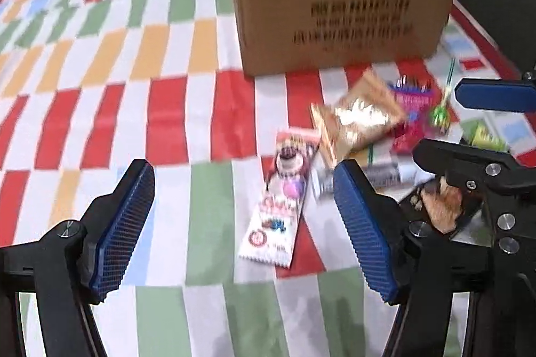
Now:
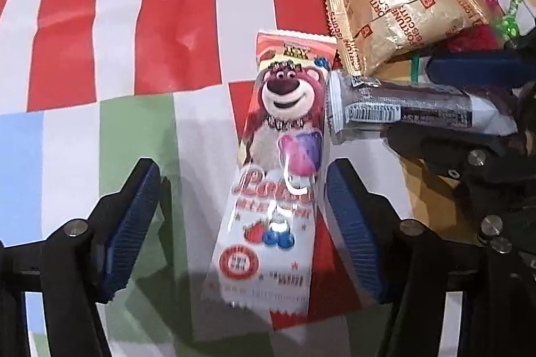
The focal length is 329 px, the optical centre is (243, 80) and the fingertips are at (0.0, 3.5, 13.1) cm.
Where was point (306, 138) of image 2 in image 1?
[296, 182]
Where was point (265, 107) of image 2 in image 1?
[277, 166]
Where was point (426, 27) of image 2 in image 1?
[368, 132]
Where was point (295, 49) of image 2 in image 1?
[297, 138]
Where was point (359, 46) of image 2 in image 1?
[333, 147]
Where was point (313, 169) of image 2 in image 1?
[298, 196]
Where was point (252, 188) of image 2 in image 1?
[267, 203]
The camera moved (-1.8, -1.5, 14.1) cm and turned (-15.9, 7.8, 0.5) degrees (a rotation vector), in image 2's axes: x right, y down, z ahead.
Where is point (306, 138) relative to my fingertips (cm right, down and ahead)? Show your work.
Match in image 1: (296, 182)
Lens distortion: small
Corrected for the turn = (296, 182) rotated by (15.9, -7.8, -0.5) degrees = (250, 87)
Shift in x = 250 - 306 = -56 px
Pixels from centre = 250 - 243 = 7 px
Depth = (focal length * move right - pixels from centre * move ahead) / shift = (329 * (-1.8) - 7 * 14.1) / (-56) = (-592.2 - 98.7) / (-56) = -690.9 / (-56) = 12.3 cm
Right of the camera = (x - centre x) * depth / focal length = (306 - 243) * 12.3 / 329 = 2.4 cm
Down from the camera = (y - centre y) * depth / focal length = (138 - 80) * 12.3 / 329 = 2.2 cm
Offset = (right, down, depth) - fingertips = (2.4, 2.2, 12.3) - (0.0, 3.5, 13.1) = (2.4, -1.3, -0.8) cm
Is that point where the fingertips would close? maybe
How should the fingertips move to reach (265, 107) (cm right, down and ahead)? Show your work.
Match in image 1: (277, 166)
Lens distortion: too large to triangulate
Estimated depth ~ 13.5 cm
Right of the camera = (x - centre x) * depth / focal length = (265 - 243) * 13.5 / 329 = 0.9 cm
Down from the camera = (y - centre y) * depth / focal length = (107 - 80) * 13.5 / 329 = 1.1 cm
Offset = (right, down, depth) - fingertips = (0.9, 1.1, 13.5) - (0.0, 3.5, 13.1) = (0.9, -2.4, 0.4) cm
Is that point where the fingertips would close? no
